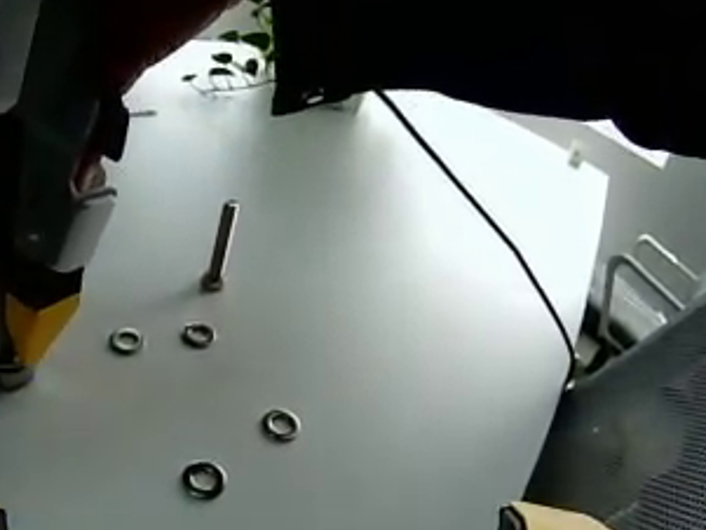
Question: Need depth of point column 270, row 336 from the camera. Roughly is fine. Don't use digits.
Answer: thirty centimetres

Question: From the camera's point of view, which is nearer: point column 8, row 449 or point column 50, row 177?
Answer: point column 50, row 177

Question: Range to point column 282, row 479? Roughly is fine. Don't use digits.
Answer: twenty-one centimetres

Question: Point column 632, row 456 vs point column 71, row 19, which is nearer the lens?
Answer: point column 71, row 19

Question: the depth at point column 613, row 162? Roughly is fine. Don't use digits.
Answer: two hundred twenty centimetres

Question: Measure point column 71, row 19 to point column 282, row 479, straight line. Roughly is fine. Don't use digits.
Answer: twenty centimetres

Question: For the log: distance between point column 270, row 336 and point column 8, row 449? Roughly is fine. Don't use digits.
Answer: seventeen centimetres

